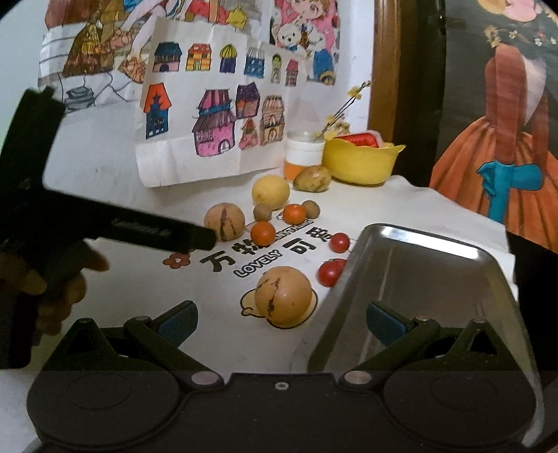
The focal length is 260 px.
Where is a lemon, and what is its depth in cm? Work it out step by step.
Pixel: (272, 191)
Edges: (253, 185), (288, 197)
Size in the image = sqrt((288 - 253)^2 + (197 - 185)^2) = 37 px
Physical size: about 5.6 cm
Distance from the camera = focal length * physical size / size in the image = 260 * 5.6 / 37 = 39.4 cm
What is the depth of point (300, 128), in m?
0.56
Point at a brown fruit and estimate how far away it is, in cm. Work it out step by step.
Pixel: (225, 219)
Edges: (212, 206), (240, 236)
Size in the image = sqrt((240 - 212)^2 + (236 - 206)^2) = 41 px
Physical size: about 4.9 cm
Distance from the camera = focal length * physical size / size in the image = 260 * 4.9 / 41 = 31.1 cm
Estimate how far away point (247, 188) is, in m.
0.49
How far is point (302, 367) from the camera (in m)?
0.15
